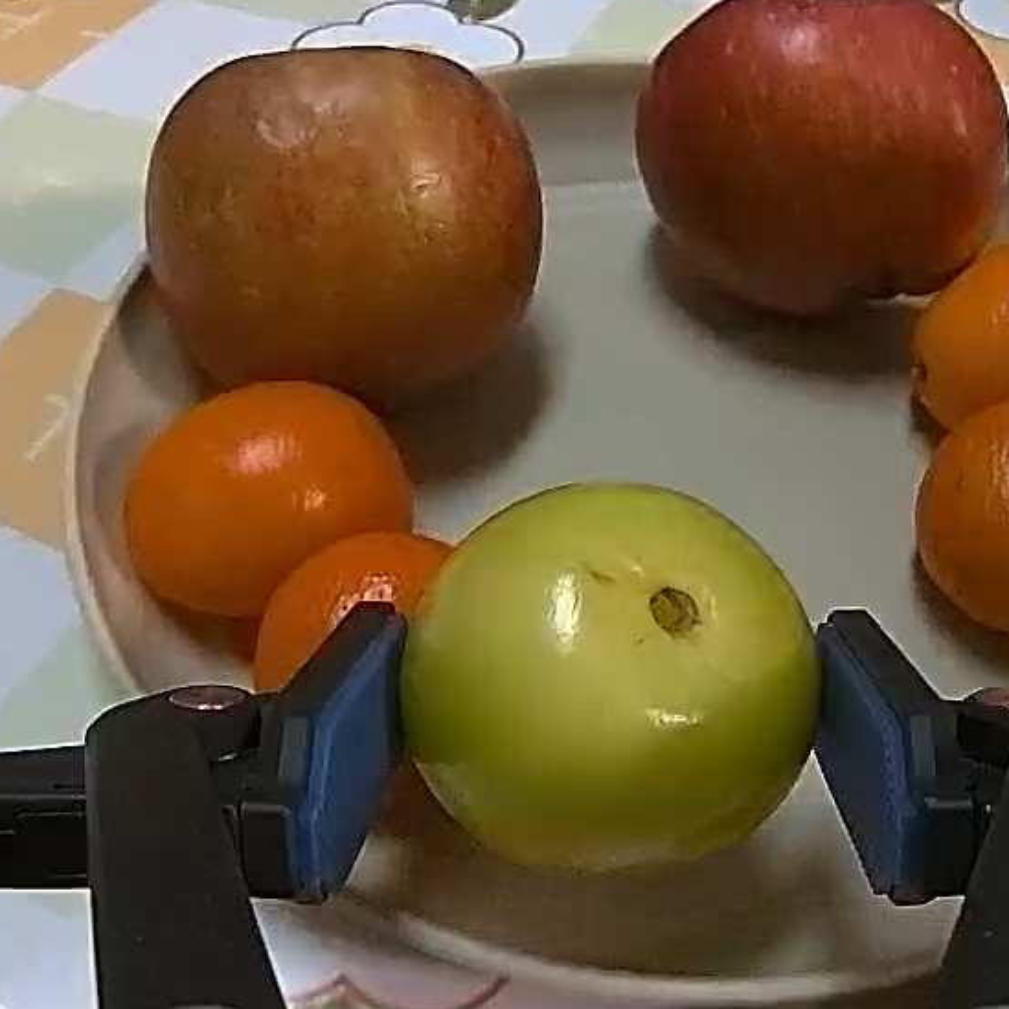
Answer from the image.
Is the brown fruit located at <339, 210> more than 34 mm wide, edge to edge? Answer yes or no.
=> Yes.
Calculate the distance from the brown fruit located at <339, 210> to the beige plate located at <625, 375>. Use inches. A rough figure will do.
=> 3
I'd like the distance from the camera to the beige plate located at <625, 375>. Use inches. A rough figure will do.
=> 10
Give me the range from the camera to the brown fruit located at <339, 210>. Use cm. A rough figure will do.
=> 20
